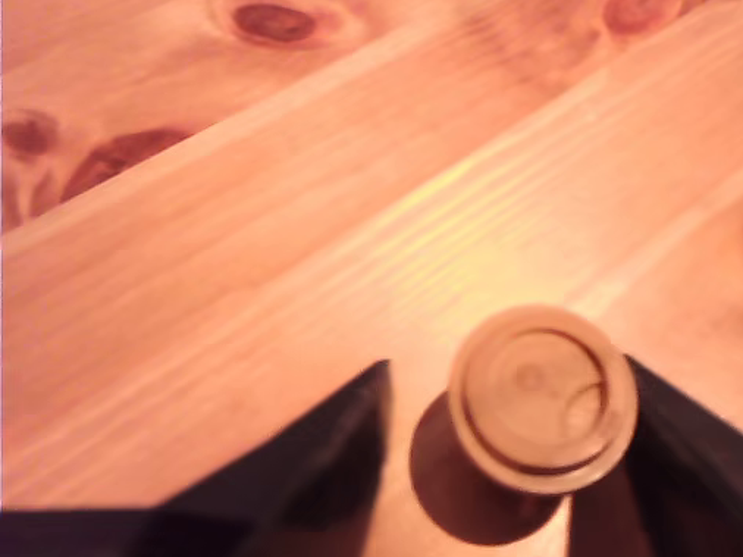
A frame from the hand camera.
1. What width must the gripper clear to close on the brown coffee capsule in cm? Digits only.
3.0
